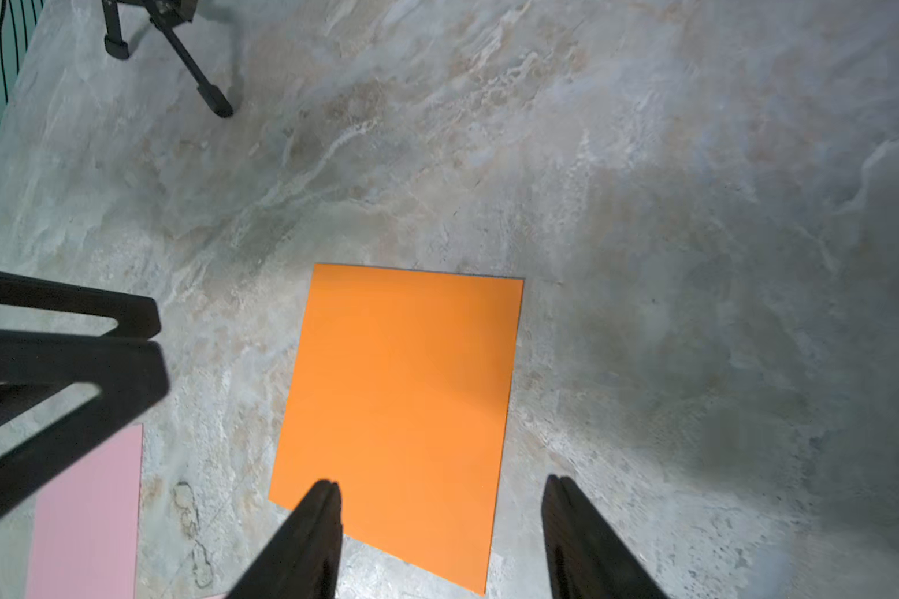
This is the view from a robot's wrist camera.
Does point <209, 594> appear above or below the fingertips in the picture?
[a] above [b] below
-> b
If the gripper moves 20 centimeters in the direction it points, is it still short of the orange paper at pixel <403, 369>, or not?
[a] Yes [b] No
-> b
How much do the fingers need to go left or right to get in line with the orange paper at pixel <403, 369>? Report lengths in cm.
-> 1.6 centimeters left.
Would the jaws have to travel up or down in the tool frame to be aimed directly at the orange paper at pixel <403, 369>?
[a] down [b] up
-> a
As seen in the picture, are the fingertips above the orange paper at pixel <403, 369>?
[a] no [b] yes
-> a
